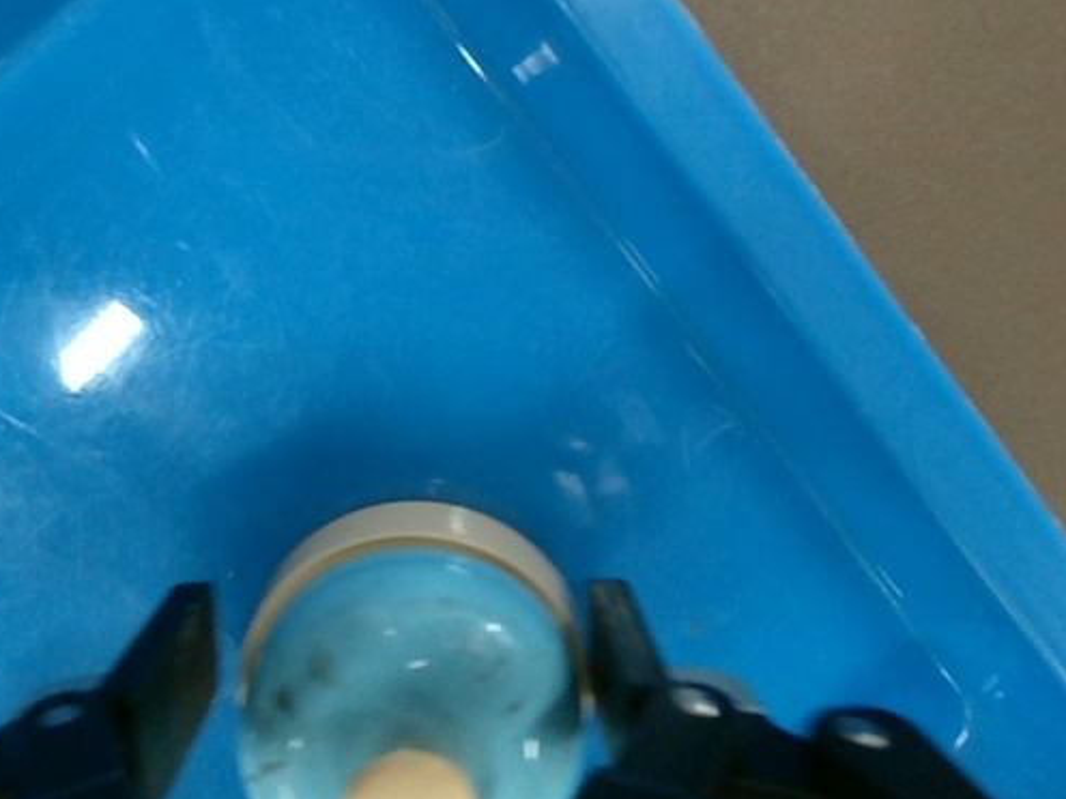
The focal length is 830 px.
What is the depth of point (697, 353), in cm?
15.1
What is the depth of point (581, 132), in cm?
13.7
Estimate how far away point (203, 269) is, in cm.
15.0
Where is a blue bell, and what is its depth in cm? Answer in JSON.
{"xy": [413, 677], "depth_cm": 12.0}
